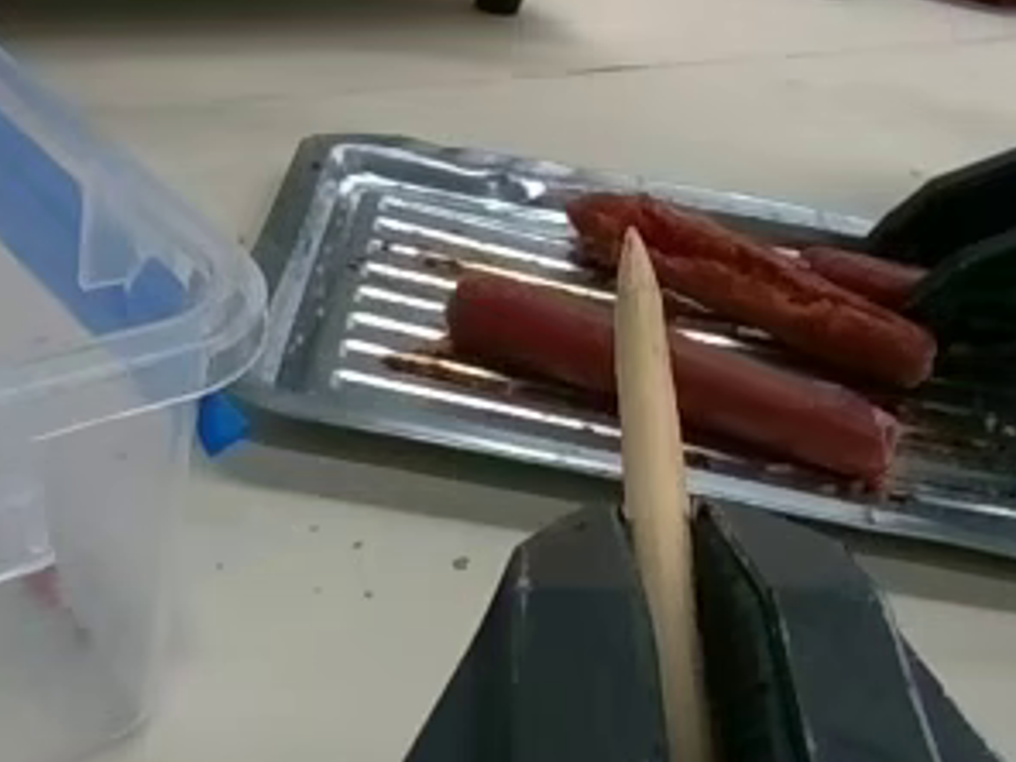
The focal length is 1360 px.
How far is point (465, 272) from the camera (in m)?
0.310
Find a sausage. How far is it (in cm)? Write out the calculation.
Location: (715, 266)
Edges: (570, 202), (928, 368)
Size in the image = sqrt((928 - 570)^2 + (368 - 202)^2) = 395 px
Actual size: about 9.7 cm
Depth = focal length * actual size / size in the image = 1360 * 9.7 / 395 = 33.4 cm
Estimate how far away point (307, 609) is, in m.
0.211
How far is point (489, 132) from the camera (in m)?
0.405
